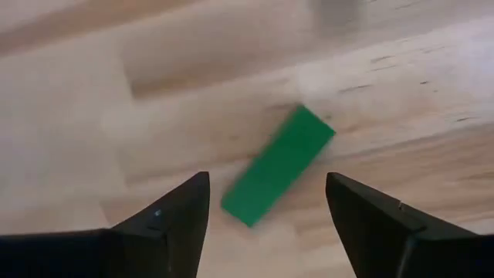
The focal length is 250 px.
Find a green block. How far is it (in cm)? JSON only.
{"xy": [302, 137], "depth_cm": 14.6}
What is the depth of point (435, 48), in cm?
13.7
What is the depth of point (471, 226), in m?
0.162
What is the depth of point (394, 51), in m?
0.137
